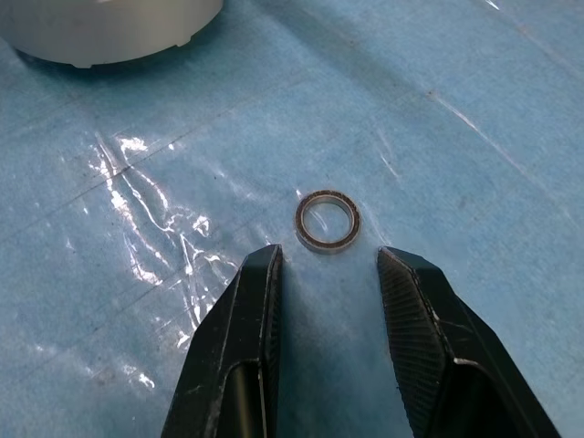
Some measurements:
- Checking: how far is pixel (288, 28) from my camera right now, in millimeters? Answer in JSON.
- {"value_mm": 150}
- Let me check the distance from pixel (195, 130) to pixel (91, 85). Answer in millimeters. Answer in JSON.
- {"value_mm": 44}
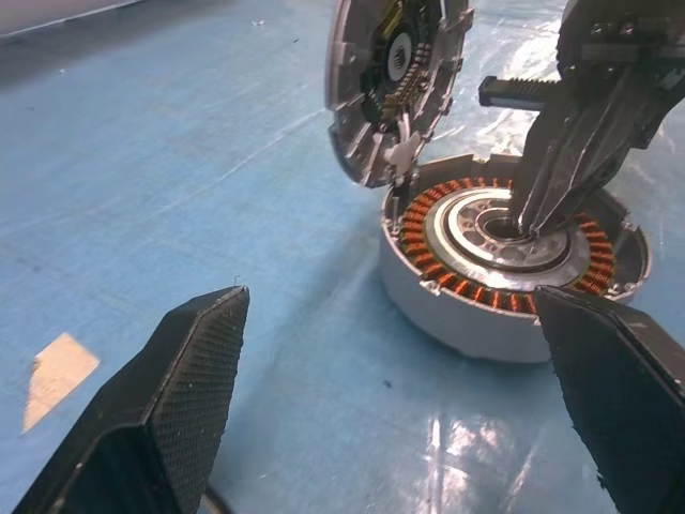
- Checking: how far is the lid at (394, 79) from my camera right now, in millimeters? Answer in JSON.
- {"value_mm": 144}
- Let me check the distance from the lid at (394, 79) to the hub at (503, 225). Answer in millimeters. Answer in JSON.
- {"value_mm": 65}
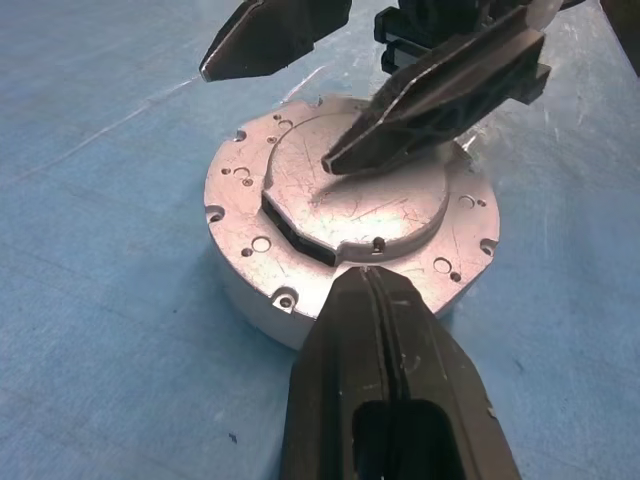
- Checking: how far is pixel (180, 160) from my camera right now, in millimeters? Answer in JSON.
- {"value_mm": 194}
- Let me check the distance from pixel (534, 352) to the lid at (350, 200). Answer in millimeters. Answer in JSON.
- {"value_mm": 90}
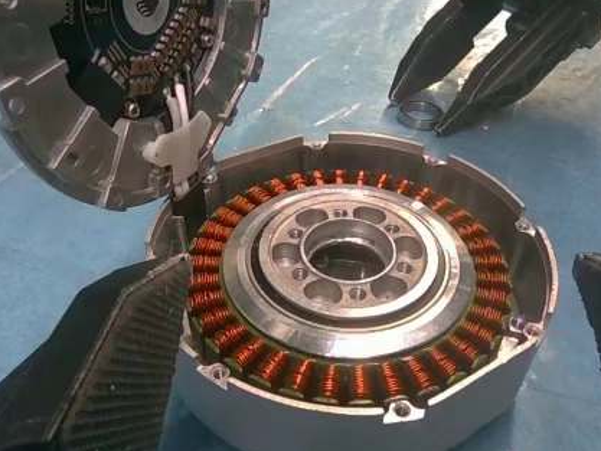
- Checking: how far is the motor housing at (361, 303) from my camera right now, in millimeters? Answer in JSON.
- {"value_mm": 122}
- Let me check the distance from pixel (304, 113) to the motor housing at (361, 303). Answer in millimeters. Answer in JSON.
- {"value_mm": 164}
